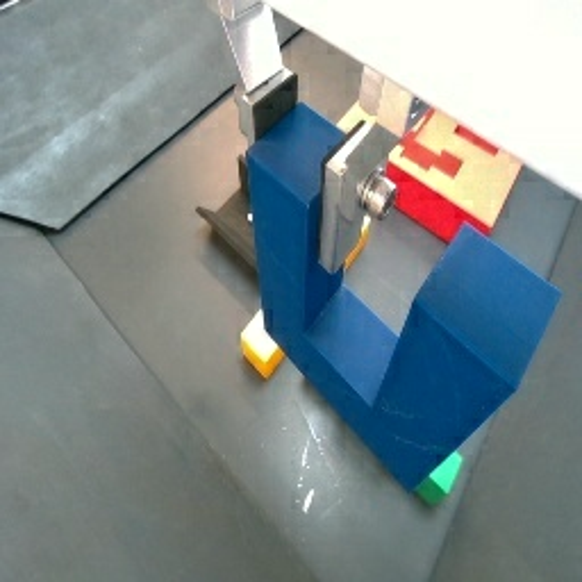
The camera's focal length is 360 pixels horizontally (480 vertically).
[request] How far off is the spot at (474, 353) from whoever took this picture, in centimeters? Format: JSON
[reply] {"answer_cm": 9.3}
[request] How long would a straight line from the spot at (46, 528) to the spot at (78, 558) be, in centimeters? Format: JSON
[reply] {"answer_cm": 2.6}
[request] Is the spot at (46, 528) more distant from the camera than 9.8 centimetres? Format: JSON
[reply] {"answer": true}
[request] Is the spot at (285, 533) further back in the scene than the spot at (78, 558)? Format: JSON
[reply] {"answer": true}
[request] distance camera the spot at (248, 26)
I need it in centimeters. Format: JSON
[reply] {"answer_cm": 11.6}
